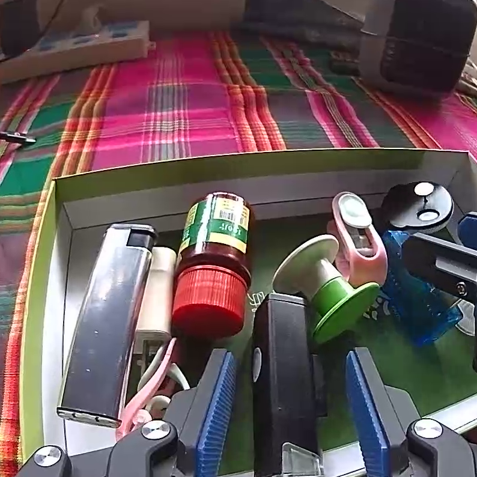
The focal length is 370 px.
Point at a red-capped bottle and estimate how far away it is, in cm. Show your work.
Location: (212, 255)
Edges: (179, 261), (249, 269)
Apparent span = √((249 - 179)² + (269 - 261)²) = 70 px
Actual span ≈ 2.8 cm
Distance from the camera = focal length · actual span / apparent span = 370 · 2.8 / 70 = 14.8 cm
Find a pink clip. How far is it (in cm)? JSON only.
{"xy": [363, 260], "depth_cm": 16.1}
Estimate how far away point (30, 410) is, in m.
0.089
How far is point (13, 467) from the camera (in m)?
0.096
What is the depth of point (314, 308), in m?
0.142
